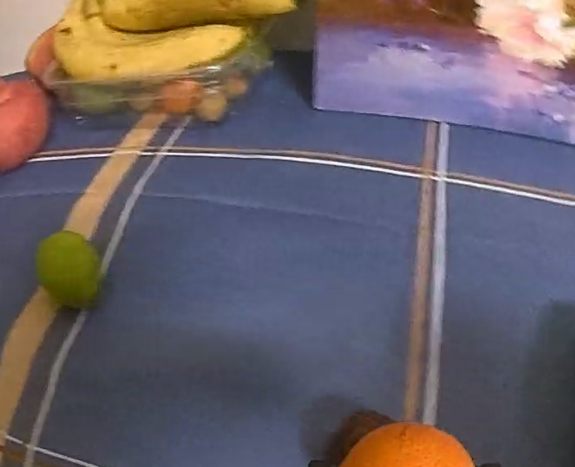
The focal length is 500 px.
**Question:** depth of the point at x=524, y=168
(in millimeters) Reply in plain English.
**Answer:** In this image, the depth of the point at x=524, y=168 is roughly 328 mm.

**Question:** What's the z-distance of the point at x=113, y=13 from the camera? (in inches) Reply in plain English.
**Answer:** The point at x=113, y=13 is at a depth of 15.3 in.

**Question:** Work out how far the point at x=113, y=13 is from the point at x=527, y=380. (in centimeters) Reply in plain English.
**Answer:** Measured in 3D, the distance from the point at x=113, y=13 to the point at x=527, y=380 is 41.7 cm.

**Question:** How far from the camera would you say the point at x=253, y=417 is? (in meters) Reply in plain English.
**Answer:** The depth of the point at x=253, y=417 is 0.227 m.

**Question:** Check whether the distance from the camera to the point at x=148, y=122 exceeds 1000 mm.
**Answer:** No.

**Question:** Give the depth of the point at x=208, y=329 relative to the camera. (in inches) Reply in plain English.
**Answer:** Looking through the camera, the point at x=208, y=329 is about 10.3 in away.

